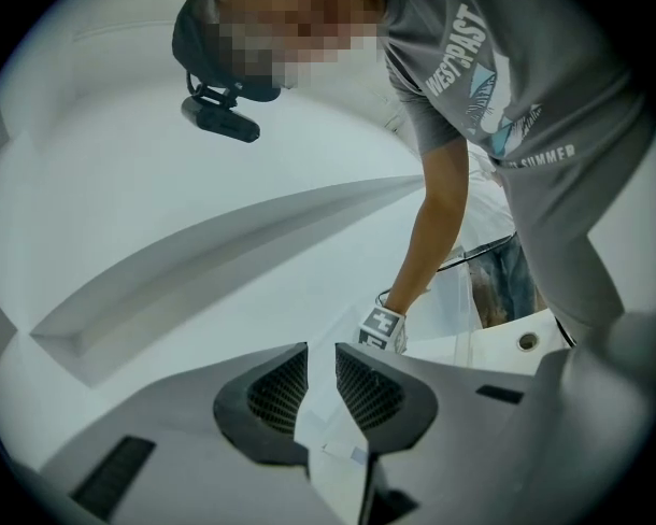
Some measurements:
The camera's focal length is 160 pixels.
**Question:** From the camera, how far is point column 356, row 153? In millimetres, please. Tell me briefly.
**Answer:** About 933 mm from the camera.

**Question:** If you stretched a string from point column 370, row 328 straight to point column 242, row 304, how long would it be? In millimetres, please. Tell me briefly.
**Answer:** Somewhere around 344 mm.

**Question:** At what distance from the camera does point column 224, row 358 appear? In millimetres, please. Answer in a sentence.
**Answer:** The depth is 335 mm.

